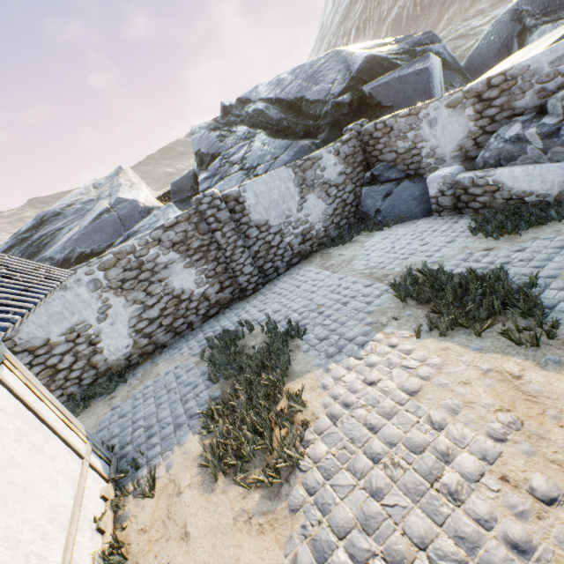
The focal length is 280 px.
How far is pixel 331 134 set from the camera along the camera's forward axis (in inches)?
474

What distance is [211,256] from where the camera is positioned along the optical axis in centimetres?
812

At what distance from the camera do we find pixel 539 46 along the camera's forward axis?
28.5 feet

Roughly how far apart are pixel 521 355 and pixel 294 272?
6129mm

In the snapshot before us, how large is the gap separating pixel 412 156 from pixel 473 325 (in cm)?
672

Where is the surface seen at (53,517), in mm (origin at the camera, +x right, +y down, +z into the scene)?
(-2450, 2526, 3021)

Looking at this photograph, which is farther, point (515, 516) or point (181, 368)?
point (181, 368)

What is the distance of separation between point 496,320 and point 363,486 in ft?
9.89

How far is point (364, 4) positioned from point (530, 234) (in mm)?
95441

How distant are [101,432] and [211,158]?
545 inches

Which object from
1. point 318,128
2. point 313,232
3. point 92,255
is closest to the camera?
point 313,232

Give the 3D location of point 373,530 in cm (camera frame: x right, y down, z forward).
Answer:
(84, 230, 261)

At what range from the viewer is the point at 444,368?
3.78 metres

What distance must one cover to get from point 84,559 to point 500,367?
17.2ft

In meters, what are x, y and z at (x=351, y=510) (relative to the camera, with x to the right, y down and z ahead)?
(0.69, 2.28, 2.81)

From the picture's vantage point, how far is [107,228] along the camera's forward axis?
1460 centimetres

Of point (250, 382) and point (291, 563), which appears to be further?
point (250, 382)

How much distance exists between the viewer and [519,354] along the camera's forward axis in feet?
11.6

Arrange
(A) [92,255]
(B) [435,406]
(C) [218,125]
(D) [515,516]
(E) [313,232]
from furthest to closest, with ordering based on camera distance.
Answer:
(C) [218,125] > (A) [92,255] > (E) [313,232] > (B) [435,406] > (D) [515,516]

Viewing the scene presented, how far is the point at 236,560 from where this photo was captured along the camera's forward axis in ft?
9.30

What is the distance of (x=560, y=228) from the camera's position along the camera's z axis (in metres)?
5.40

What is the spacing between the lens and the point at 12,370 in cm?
375

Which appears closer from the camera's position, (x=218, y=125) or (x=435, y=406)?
(x=435, y=406)
